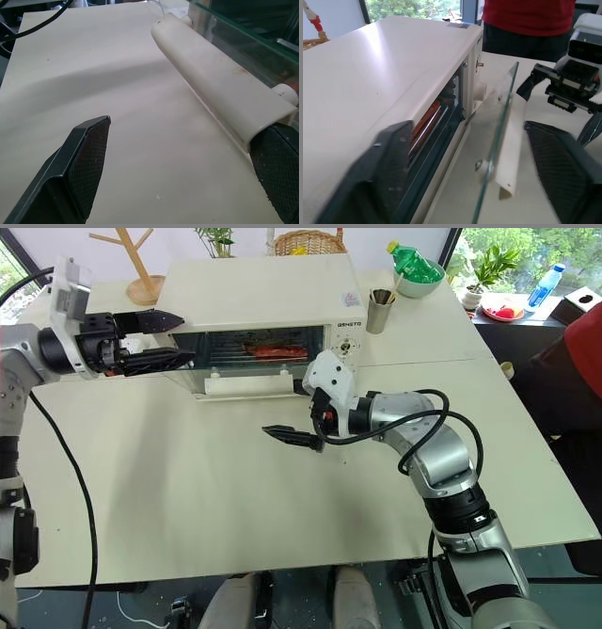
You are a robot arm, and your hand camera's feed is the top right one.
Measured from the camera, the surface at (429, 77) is 18.5 cm away.
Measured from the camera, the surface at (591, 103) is 22.4 cm away.
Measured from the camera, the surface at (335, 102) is 15.5 cm away.
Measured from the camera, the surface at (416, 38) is 26.9 cm away.
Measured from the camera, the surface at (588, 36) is 18.1 cm away.
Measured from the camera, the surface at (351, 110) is 14.8 cm away.
